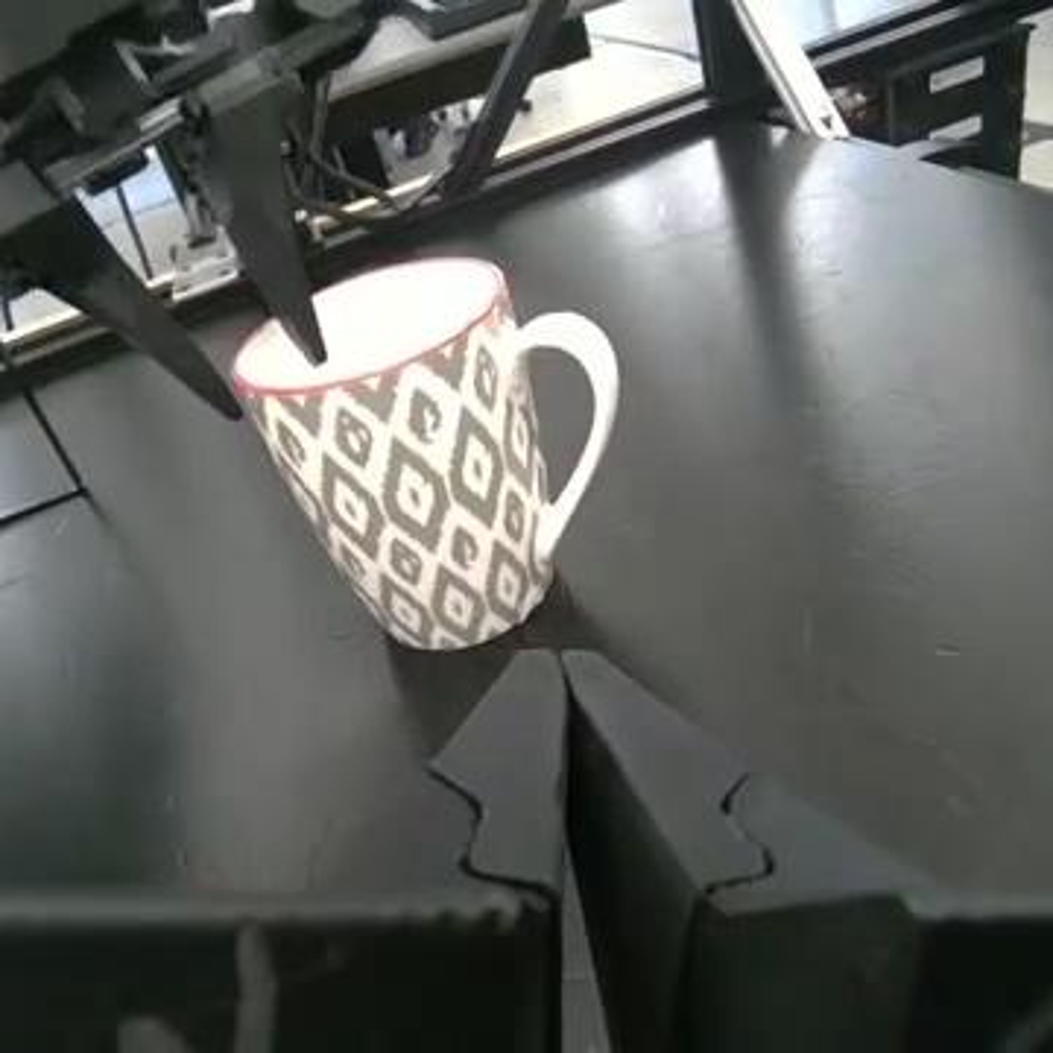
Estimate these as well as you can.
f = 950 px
Q: the mug how wide
Measure in meters. Number only.
A: 0.098
